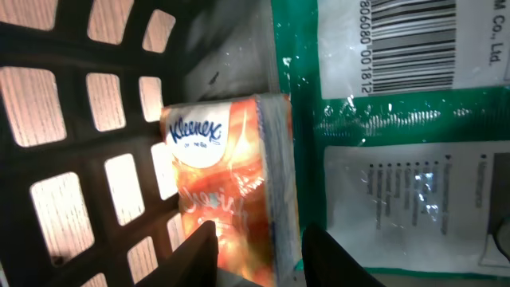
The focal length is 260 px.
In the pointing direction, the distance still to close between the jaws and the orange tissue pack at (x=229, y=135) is 1.2 centimetres.
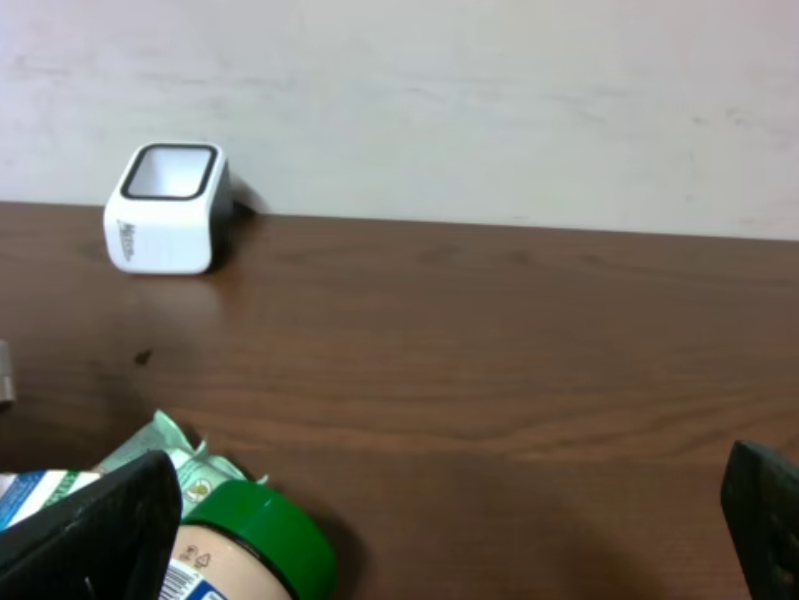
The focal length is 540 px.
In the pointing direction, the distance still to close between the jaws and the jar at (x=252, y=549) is 6.8 centimetres.
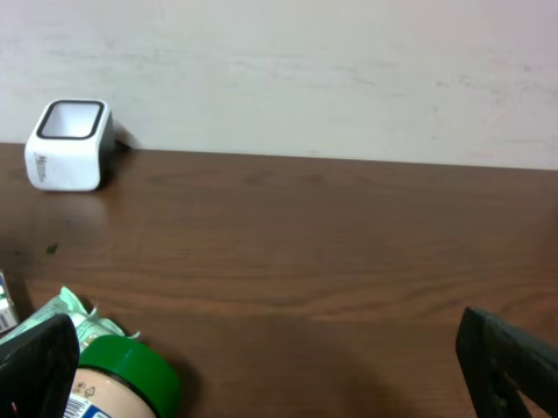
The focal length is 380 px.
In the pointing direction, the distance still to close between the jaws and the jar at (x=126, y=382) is 6.8 centimetres.
